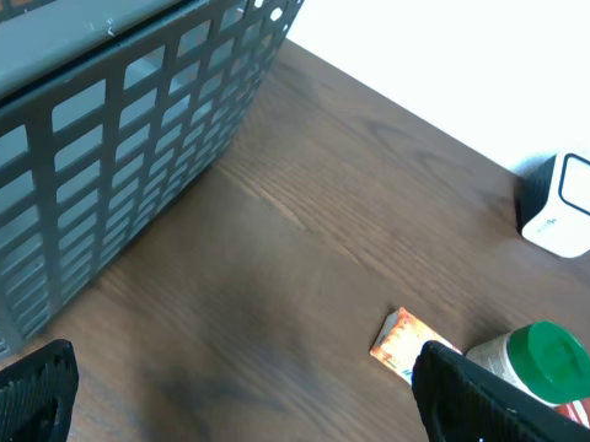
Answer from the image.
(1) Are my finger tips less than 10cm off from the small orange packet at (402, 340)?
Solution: No.
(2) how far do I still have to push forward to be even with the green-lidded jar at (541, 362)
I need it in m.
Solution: Around 0.17m forward.
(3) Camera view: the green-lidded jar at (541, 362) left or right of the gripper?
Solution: Hmm, right.
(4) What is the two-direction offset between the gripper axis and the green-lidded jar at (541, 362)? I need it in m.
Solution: Shift 0.25m right and 0.18m down.
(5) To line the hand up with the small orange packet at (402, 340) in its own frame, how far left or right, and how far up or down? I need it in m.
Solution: It's 0.15m right and 0.18m down.
